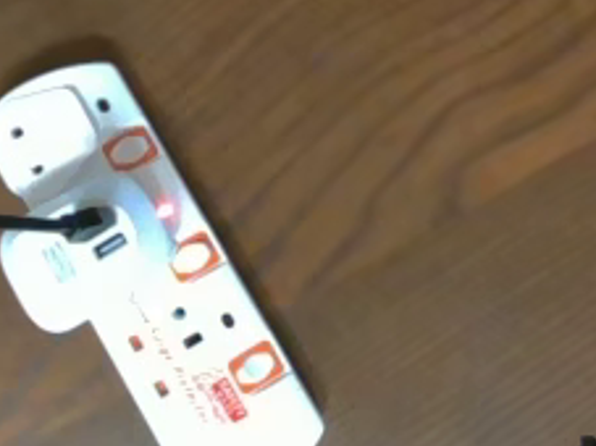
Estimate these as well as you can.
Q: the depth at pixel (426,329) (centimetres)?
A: 40.1
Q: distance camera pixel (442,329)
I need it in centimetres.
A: 40.1
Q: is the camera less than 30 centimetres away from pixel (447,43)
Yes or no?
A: No
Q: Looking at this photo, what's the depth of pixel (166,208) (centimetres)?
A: 37.1
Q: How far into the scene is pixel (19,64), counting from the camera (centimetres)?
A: 39.6
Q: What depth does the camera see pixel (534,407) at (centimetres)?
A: 40.0
